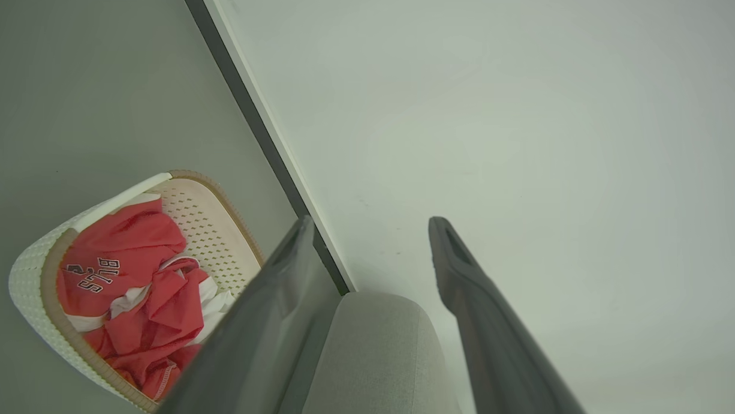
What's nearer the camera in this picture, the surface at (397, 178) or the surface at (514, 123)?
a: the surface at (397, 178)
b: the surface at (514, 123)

b

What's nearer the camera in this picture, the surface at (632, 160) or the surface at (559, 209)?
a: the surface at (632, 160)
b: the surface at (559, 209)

a

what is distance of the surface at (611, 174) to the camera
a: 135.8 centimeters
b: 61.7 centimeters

b

